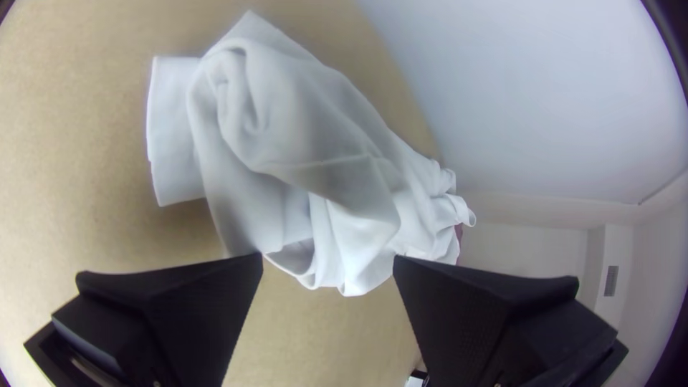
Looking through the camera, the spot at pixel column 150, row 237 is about 9.2 cm away.
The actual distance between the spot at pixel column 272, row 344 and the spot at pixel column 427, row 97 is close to 59.3 cm.
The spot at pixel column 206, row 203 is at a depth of 11.6 cm.
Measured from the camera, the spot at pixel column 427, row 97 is 53.5 cm away.
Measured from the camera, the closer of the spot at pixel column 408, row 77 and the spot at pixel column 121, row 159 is the spot at pixel column 121, row 159.
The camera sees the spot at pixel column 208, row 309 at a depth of 6.2 cm.
